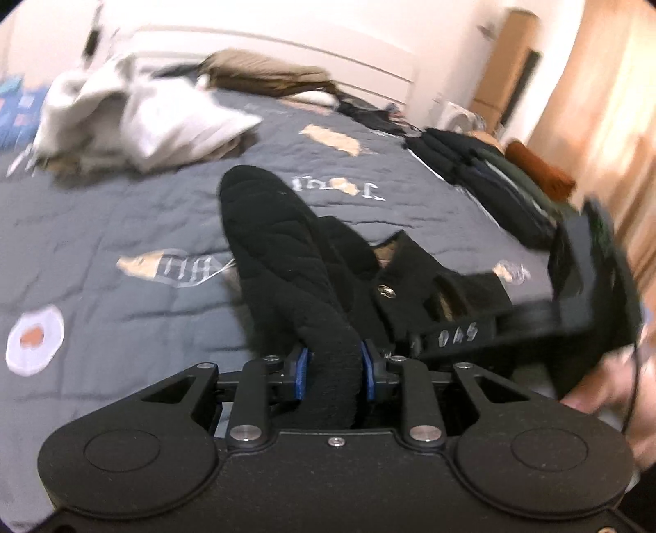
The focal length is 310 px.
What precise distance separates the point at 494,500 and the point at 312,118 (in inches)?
46.12

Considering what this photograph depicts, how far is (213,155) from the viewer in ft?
1.645

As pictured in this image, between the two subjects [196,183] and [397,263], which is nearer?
[397,263]

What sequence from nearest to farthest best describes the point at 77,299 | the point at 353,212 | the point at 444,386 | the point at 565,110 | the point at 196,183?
1. the point at 444,386
2. the point at 77,299
3. the point at 196,183
4. the point at 353,212
5. the point at 565,110

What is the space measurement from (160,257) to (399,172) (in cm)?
66.3

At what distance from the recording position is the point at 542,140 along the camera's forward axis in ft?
4.584

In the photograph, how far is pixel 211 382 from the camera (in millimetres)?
84

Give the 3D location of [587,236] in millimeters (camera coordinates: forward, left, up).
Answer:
(127, -138, 19)

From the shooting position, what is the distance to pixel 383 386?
0.315ft

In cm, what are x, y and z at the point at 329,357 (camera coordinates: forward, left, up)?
(13.2, 0.4, -3.8)

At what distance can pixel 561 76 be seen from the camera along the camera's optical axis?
1.171 m

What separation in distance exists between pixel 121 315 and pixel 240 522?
24.3cm

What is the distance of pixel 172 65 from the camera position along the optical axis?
111.5cm

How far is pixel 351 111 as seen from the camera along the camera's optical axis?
52.03 inches

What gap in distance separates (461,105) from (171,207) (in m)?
2.176

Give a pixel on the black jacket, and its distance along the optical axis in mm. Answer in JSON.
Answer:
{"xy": [279, 246], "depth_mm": 151}

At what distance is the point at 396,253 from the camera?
1.153ft

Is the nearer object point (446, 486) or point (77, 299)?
point (446, 486)
